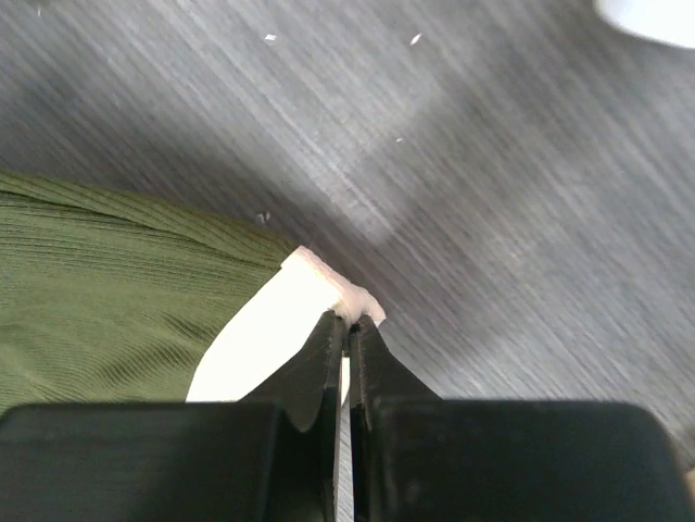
Query: Camera-wise, the spot at (318, 50) or the spot at (113, 495), which is closer?
Result: The spot at (113, 495).
Query: Camera-wise, the spot at (443, 477) or the spot at (235, 89), which is closer?
Result: The spot at (443, 477).
Query: Camera-wise, the spot at (93, 380) or the spot at (12, 62), which is closer?
Result: The spot at (12, 62).
Query: Camera-to-spot at (275, 268) range, in meters?
Result: 0.147 meters.
Query: How far is the spot at (235, 89) located from the spot at (12, 62), in meters?
Result: 0.079 meters.
Query: Could you tell me how far apart the spot at (318, 50) and the spot at (113, 495) really are, in meters?
Result: 0.131 meters.
